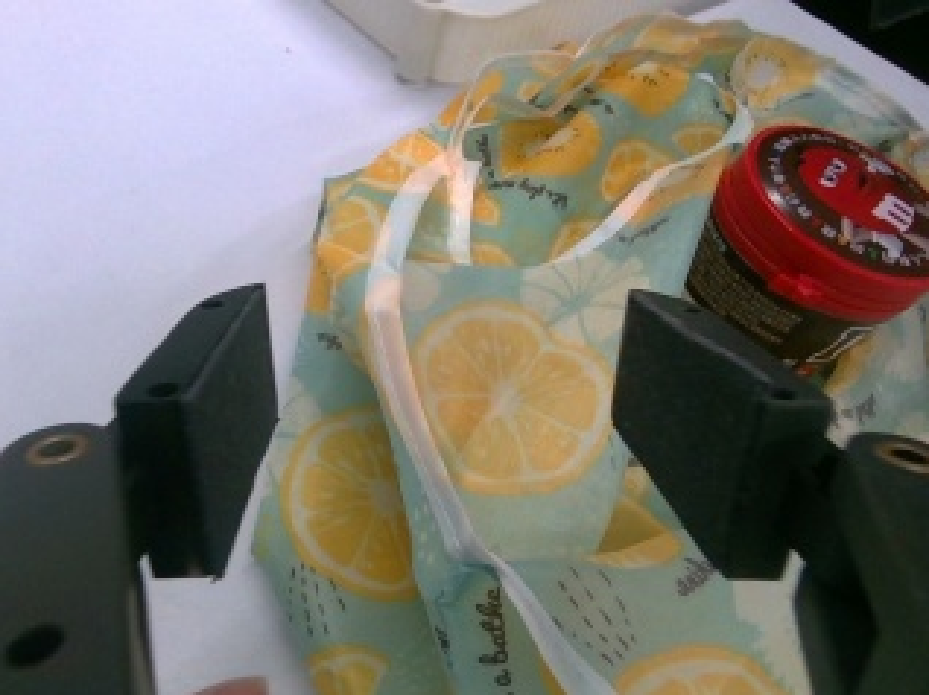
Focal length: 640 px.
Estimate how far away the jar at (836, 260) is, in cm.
16.7
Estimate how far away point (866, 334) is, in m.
0.184
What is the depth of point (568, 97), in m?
0.256
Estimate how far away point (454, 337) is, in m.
0.156
